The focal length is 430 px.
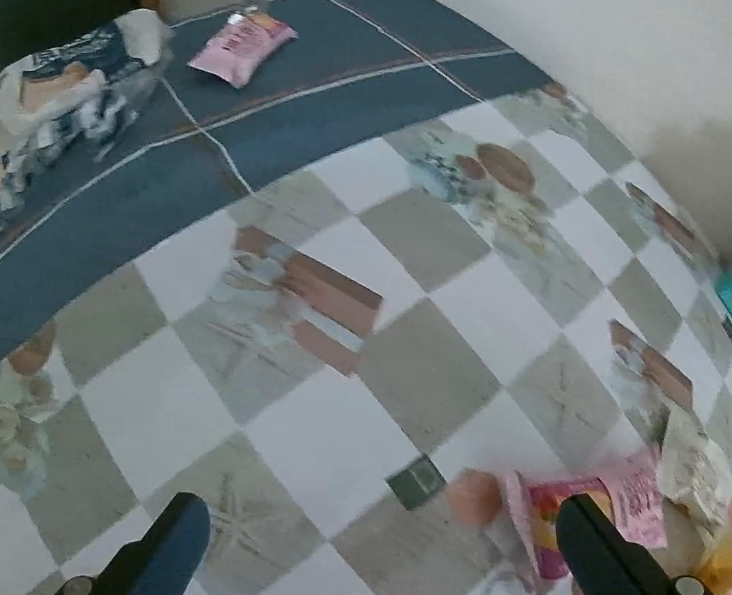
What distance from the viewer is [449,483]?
194 mm

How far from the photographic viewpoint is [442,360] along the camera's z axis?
0.739 ft

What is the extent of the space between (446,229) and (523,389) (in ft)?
0.36

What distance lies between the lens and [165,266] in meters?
0.22

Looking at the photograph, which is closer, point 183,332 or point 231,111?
point 183,332

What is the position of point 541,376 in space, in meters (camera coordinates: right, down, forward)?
(0.102, 0.043, 0.232)

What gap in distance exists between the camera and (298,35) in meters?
0.36

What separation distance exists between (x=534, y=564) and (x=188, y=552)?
0.520 ft

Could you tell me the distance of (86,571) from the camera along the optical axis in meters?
0.14

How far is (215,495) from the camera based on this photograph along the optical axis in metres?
0.17

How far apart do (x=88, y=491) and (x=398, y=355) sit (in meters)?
0.17

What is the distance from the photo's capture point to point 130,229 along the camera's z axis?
0.23 m

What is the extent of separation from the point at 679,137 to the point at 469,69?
226 mm

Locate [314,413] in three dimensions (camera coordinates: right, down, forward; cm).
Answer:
(-2.5, 5.5, 20.0)

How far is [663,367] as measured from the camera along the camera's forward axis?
255 mm

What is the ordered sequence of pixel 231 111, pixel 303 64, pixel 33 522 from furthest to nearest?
1. pixel 303 64
2. pixel 231 111
3. pixel 33 522

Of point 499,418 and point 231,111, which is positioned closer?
point 499,418

